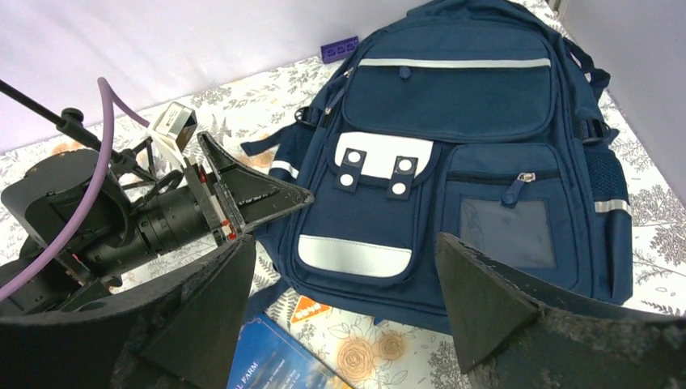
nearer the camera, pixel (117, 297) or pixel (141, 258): Pixel (117, 297).
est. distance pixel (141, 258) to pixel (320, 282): 16.8 centimeters.
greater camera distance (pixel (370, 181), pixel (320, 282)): Pixel (370, 181).
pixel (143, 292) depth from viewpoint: 8.5 centimeters.
